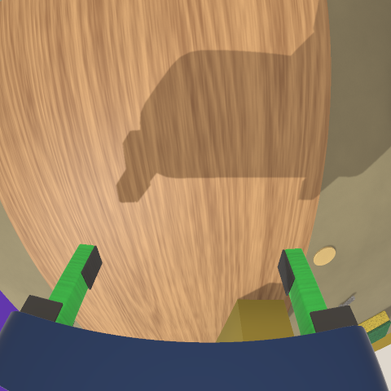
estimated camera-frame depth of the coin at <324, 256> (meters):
0.18
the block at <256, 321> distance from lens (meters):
0.19
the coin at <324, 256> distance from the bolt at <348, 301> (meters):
0.11
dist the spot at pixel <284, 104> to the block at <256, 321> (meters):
0.18
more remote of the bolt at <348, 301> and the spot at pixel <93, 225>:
bolt at <348, 301>
